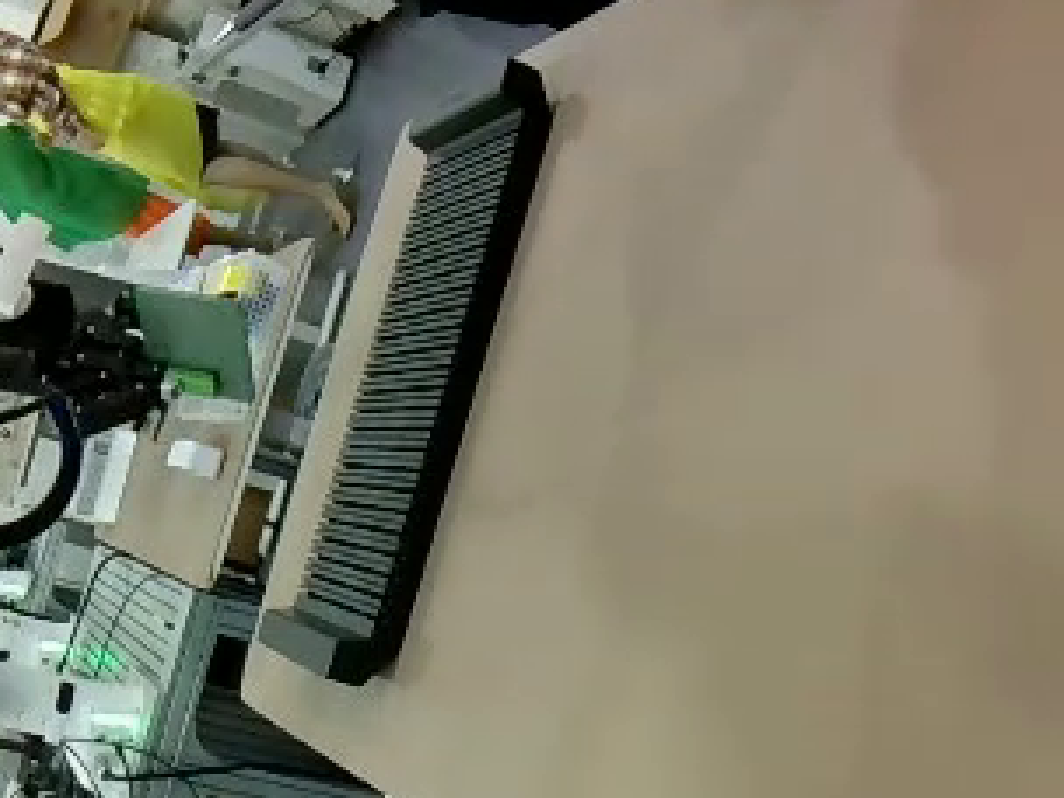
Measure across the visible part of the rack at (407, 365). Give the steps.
Actual size ~ 47.6 cm
Edges: (320, 672), (510, 68)
Size in pixels = sqrt((510 - 320)**2 + (672 - 68)**2) = 633 px
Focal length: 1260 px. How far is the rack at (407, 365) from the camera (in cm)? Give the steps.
Distance from the camera = focal length * actual size / size in pixels = 1260 * 47.6 / 633 = 94.7 cm
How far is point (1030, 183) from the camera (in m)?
0.472
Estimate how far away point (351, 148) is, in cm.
447.0
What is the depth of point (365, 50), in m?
4.719
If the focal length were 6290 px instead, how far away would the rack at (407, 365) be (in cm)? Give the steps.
Distance from the camera = focal length * actual size / size in pixels = 6290 * 47.6 / 633 = 473.0 cm
